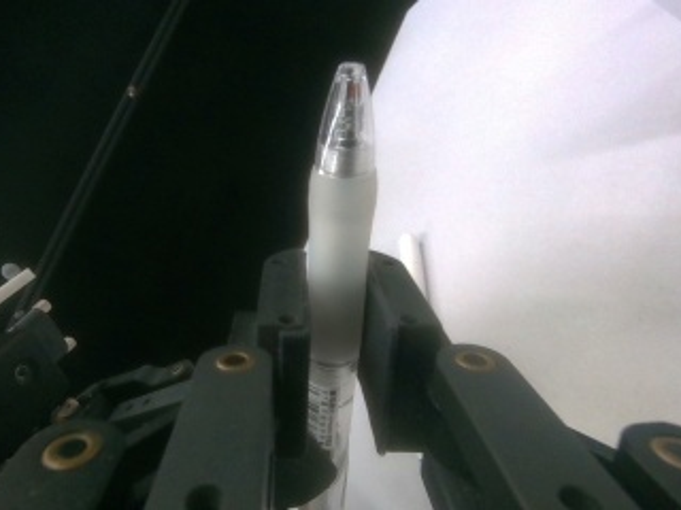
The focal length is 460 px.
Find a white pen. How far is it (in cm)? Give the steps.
Location: (343, 175)
Endpoints: (310, 286), (365, 287)
Apparent span = √((365 - 310)² + (287 - 286)²) = 55 px
True span ≈ 1.0 cm
Distance from the camera = focal length × true span / apparent span = 460 × 1.0 / 55 = 8.4 cm
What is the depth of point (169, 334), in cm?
119.6
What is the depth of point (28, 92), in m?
1.110
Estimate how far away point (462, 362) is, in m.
0.070
